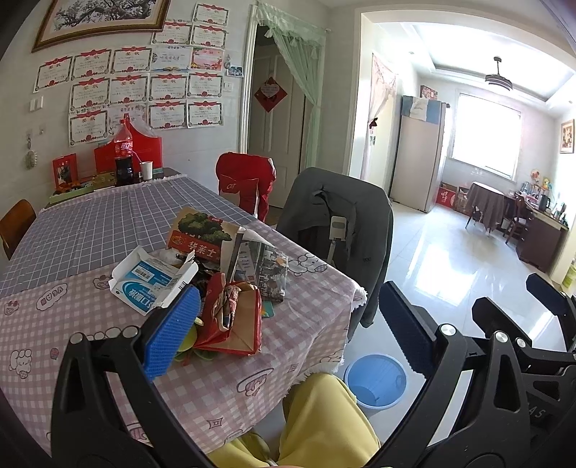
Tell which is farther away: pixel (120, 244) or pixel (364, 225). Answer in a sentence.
Between pixel (120, 244) and pixel (364, 225), the greater distance from the camera belongs to pixel (364, 225).
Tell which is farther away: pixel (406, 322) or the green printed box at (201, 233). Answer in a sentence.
Between pixel (406, 322) and the green printed box at (201, 233), the greater distance from the camera belongs to the green printed box at (201, 233).
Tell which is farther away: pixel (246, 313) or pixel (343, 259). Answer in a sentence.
Between pixel (246, 313) and pixel (343, 259), the greater distance from the camera belongs to pixel (343, 259).
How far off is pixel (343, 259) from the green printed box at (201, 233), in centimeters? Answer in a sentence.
distance from the green printed box at (201, 233) to pixel (343, 259) is roughly 63.8 centimeters
